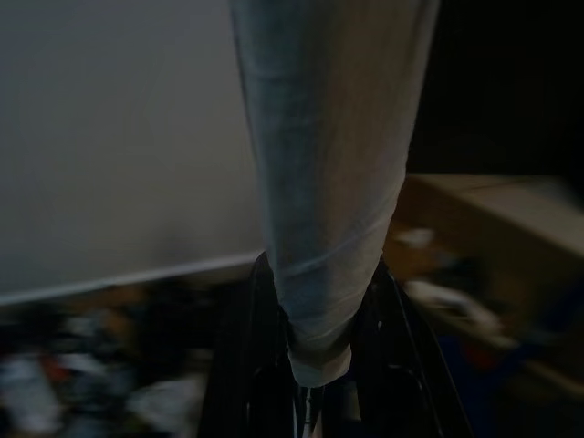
In camera coordinates, pixel column 280, row 107 has a depth of 0.068 meters.
For pixel column 190, row 349 versus pixel column 318, row 122, the deeper object is pixel column 190, row 349.
In camera coordinates, pixel column 441, row 278 has a depth of 0.965 meters.
Pixel column 477, row 325 has a depth from the camera of 0.858 meters.
From the lens, pixel column 493, row 354 is about 0.846 meters away.
The estimated distance from pixel column 318, row 122 to pixel column 280, row 107 is 0.007 meters.
The camera's distance to pixel column 499, row 356 comes out to 0.839 meters.
